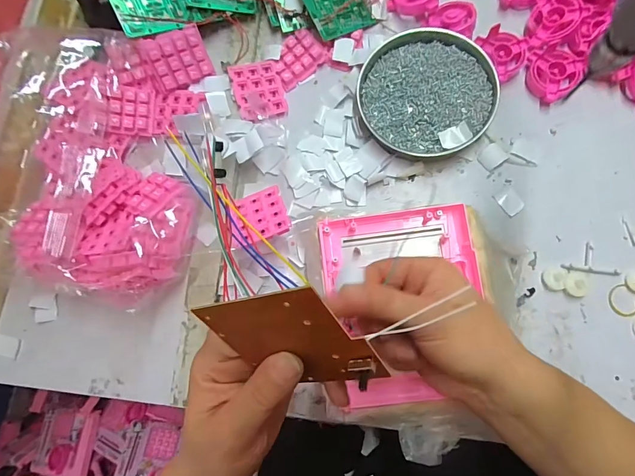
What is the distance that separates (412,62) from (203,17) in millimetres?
226

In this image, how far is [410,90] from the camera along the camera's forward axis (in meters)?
0.393

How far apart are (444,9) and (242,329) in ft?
1.309

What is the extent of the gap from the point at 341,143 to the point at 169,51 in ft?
0.638

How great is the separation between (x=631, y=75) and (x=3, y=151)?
0.633m

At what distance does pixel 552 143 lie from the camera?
371 mm

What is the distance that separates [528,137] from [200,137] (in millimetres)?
332

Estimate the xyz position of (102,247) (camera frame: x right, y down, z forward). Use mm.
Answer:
(-193, 9, 345)

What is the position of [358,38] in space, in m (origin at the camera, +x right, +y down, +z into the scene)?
(0.045, -0.214, 0.408)

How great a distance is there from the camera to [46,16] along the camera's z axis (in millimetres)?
419

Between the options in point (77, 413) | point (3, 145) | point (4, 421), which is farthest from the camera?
point (4, 421)

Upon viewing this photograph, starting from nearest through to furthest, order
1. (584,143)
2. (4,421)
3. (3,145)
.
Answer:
(584,143)
(3,145)
(4,421)

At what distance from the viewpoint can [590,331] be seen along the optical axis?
329 millimetres

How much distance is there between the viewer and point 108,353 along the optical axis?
37.8 cm

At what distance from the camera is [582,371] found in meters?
0.322

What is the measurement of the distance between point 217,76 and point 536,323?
417 millimetres

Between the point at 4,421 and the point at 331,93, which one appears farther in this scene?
the point at 4,421

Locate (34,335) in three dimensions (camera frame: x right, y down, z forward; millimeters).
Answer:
(-289, 100, 391)

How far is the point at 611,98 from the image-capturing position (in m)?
0.373

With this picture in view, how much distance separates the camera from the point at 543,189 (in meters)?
0.362

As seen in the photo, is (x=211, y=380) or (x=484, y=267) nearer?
(x=211, y=380)

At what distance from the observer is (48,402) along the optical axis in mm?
855

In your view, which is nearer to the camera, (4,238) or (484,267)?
(484,267)
